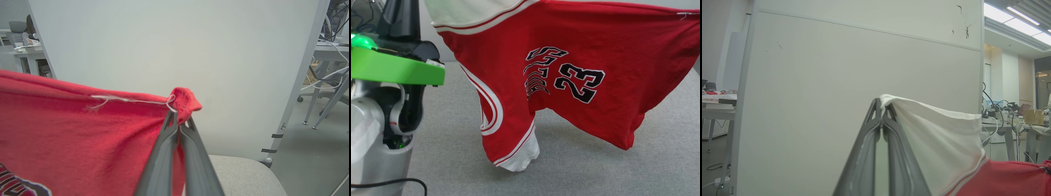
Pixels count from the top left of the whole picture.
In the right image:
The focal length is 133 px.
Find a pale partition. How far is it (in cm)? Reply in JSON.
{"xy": [838, 81], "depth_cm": 63.8}
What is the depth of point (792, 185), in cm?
56.9
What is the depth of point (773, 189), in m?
0.554
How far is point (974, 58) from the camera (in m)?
0.829
